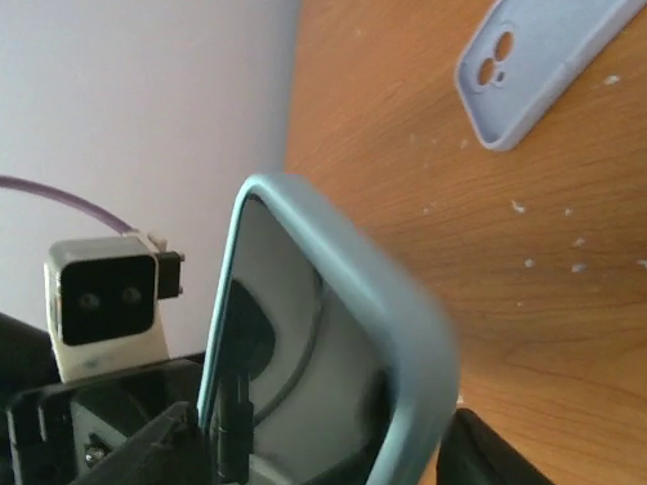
**If this photo were rotated 180 degrees, which side would the lilac case at (575, 38) be on, left or right?**
Left.

**Which half of a non-mirrored copy of this photo contains the part of the lilac case at (575, 38), left or right?**
Right.

